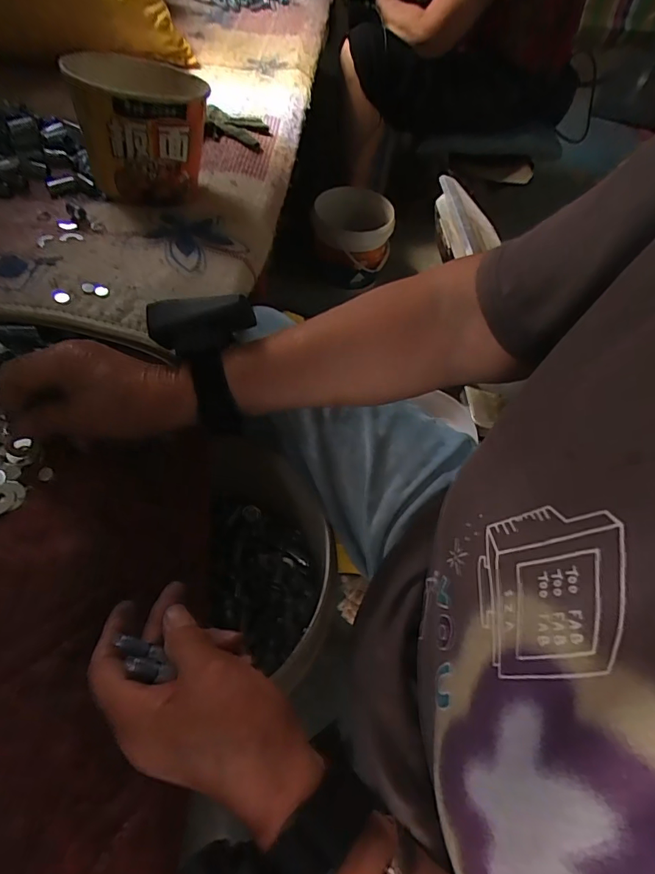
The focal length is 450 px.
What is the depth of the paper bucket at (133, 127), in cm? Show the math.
Edges: (68, 87), (210, 87)
True span: about 16.0 cm
Span in pixels = 210 - 68 = 142 px
Distance from the camera = focal length * true span / span in pixels = 450 * 16.0 / 142 = 50.7 cm
